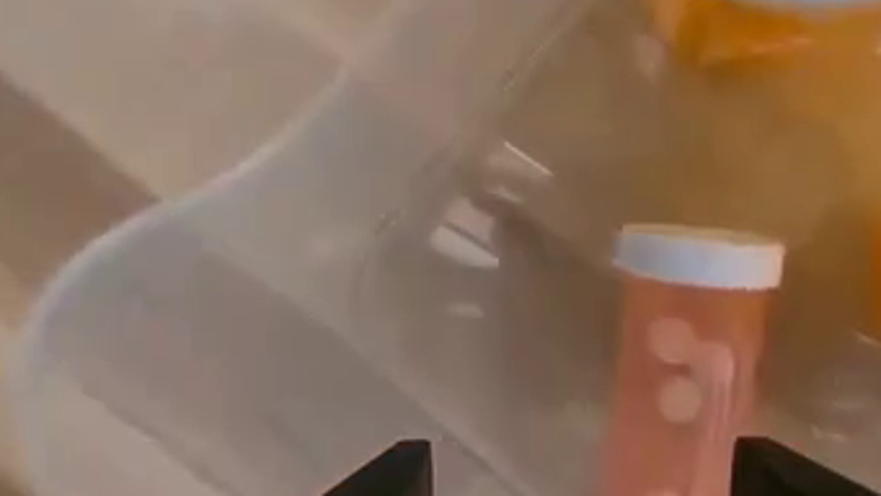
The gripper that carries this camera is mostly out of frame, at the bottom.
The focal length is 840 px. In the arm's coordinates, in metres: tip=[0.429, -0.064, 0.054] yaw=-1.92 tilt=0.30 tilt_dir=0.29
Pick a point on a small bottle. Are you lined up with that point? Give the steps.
Small bottle: pixel (701, 275)
Going straight down, the gripper lands at: (619, 404)
Offset right in the picture ~ 0.013 m
Offset up in the picture ~ 0.024 m
Picture right, in the arm's axes = (cos(yaw), sin(yaw)) = (cos(-1.92), sin(-1.92)) = (-0.342, -0.940)
Picture up, in the arm's axes = (-sin(yaw), cos(yaw)) = (0.940, -0.342)
Move = offset right * picture right + offset up * picture up = 0.013 * (-0.342, -0.940) + 0.024 * (0.940, -0.342) = (0.018, -0.020) m
Target = tip + move = (0.429, -0.064) + (0.018, -0.020) = (0.447, -0.084) m
Length of the move = sqrt(0.018**2 + (-0.020)**2) = 0.027 m
Lined up (within 0.02 m)? 0.027 >= 0.02, so no
